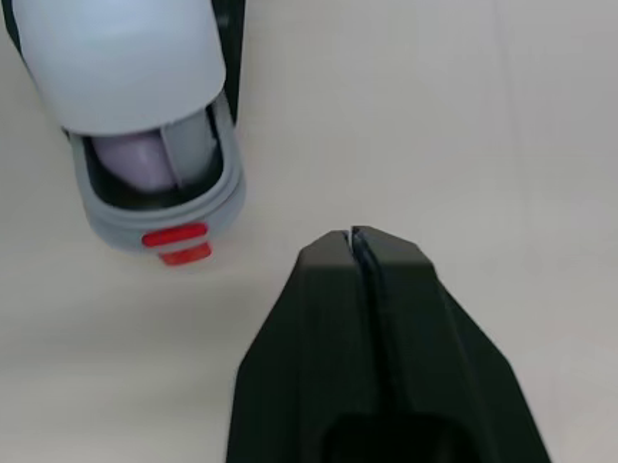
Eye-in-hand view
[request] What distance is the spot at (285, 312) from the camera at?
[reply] 2.8 in.
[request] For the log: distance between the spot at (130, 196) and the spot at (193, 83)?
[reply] 1.4 in.
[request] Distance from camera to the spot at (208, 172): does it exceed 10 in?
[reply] No.
